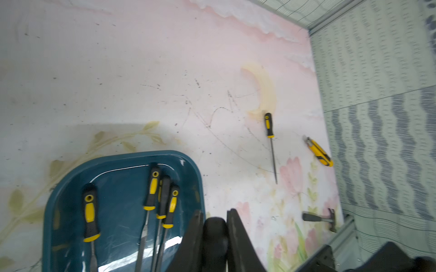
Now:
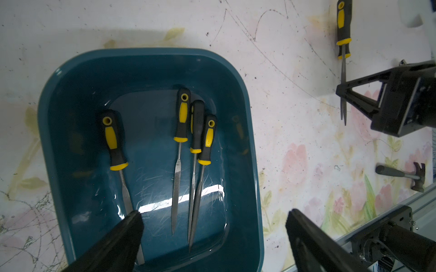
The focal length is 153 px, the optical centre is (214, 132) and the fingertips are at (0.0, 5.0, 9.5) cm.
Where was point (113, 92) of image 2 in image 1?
[98, 171]
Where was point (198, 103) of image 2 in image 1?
[166, 178]
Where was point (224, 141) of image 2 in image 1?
[184, 205]
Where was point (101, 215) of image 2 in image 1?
out of view
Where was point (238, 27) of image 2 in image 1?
[198, 119]
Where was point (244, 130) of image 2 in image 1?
[199, 197]
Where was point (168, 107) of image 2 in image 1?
[141, 180]
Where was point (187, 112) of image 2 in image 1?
[157, 185]
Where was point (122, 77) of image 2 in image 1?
[109, 164]
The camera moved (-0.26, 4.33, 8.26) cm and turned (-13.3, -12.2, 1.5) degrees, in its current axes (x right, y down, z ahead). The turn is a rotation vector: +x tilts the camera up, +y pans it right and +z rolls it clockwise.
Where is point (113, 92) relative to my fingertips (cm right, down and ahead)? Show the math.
Same point in image 1: (98, 171)
Lens distortion: small, but non-square pixels can throw off triangulation
Depth by eye ≈ 16.6 cm
Right of the camera ≈ -11.0 cm
Down from the camera ≈ -4.1 cm
Offset = (right, down, depth) − fingertips = (-11.0, -4.1, 16.6) − (0.0, 5.0, 9.5) = (-11.0, -9.1, 7.1) cm
If I closed now, would that point be between the fingertips? no
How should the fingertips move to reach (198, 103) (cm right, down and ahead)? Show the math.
Same point in image 1: (166, 178)
Lens distortion: small, but non-square pixels can throw off triangulation
Depth by eye ≈ 18.3 cm
Right of the camera ≈ -2.0 cm
Down from the camera ≈ -3.2 cm
Offset = (right, down, depth) − fingertips = (-2.0, -3.2, 18.3) − (0.0, 5.0, 9.5) = (-2.0, -8.2, 8.8) cm
If I closed now, would that point be between the fingertips? no
